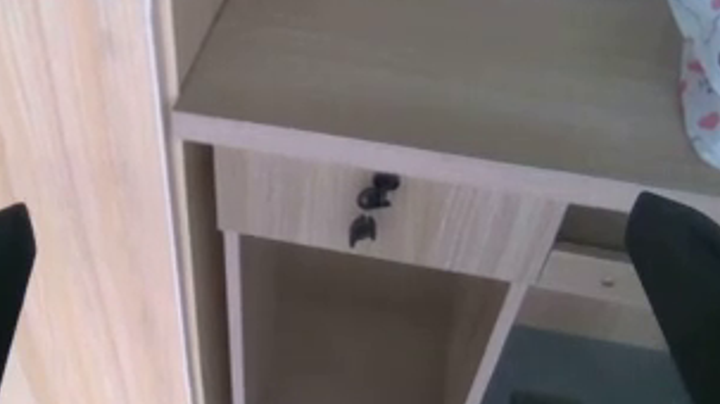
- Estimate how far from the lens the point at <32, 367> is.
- 89 cm
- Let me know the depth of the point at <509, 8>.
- 76 cm
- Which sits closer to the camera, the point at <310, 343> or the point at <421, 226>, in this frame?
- the point at <421, 226>
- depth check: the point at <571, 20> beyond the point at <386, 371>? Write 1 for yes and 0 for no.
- 0
